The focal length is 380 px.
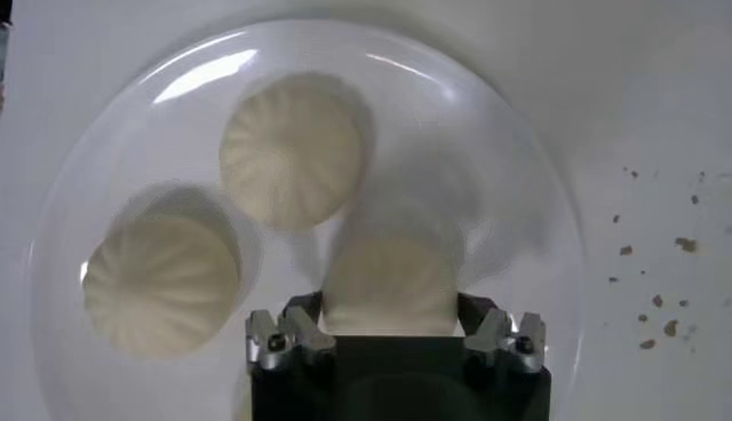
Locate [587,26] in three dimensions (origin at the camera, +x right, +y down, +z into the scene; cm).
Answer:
(14.0, -11.9, 23.9)

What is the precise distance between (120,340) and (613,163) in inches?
12.08

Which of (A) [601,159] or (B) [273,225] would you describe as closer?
(B) [273,225]

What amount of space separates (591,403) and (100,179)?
341 millimetres

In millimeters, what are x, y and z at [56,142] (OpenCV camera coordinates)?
(-197, -44, 232)

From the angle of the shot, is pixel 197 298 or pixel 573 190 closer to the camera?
pixel 197 298

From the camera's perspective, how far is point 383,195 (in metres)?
0.236

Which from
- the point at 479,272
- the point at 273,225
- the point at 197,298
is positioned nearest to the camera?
the point at 197,298

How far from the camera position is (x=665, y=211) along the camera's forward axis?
0.245m

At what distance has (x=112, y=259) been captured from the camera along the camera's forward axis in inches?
7.50

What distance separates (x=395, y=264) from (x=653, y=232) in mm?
175

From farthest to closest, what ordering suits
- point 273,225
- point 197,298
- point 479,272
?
1. point 479,272
2. point 273,225
3. point 197,298

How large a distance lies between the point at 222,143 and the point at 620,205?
25.5cm

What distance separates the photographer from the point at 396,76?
0.217m

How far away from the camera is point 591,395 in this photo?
0.819ft

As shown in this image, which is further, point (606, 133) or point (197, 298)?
point (606, 133)

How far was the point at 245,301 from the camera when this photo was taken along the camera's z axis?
23.7 centimetres

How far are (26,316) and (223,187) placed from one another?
152mm

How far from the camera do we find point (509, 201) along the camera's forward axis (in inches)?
9.04

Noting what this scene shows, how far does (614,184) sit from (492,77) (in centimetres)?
10.7

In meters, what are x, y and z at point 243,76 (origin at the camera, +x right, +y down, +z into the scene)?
(-0.074, -0.079, 0.216)

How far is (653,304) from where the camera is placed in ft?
0.813

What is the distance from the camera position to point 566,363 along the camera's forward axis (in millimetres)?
239
